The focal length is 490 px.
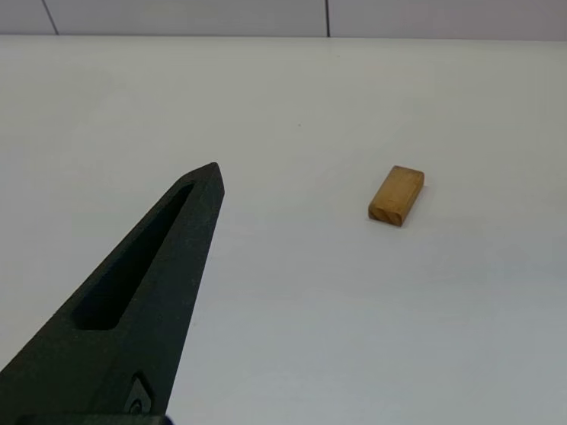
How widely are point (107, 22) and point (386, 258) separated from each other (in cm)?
53.3

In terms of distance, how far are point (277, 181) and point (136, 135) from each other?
0.166 m

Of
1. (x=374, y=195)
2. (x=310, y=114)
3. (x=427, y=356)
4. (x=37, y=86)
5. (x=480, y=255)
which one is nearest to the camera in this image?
(x=427, y=356)

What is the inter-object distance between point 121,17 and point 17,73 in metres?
0.141

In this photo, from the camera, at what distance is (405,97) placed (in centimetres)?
52.1

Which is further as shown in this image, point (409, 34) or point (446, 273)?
point (409, 34)

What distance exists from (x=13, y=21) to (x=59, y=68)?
13.3cm

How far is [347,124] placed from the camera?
486 mm

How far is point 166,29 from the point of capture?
670mm

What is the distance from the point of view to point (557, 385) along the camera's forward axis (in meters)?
0.255

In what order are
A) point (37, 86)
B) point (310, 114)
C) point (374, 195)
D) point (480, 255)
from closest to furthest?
point (480, 255)
point (374, 195)
point (310, 114)
point (37, 86)

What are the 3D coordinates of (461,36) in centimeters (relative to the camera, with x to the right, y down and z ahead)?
(22.9, -22.8, 59.9)

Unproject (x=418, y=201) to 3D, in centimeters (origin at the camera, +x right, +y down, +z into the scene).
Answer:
(11.0, -0.9, 38.5)

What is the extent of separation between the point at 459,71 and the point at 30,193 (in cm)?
45.8

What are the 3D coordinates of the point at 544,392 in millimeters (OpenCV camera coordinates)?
(143, 100, 253)

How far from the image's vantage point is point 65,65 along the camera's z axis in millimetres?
656

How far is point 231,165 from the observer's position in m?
0.449

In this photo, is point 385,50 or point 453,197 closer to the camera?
point 453,197

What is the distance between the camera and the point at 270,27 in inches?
25.13

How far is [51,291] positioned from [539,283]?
326 millimetres

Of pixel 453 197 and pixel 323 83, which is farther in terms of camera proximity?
pixel 323 83

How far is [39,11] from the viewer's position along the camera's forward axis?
0.693m

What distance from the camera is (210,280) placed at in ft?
1.141
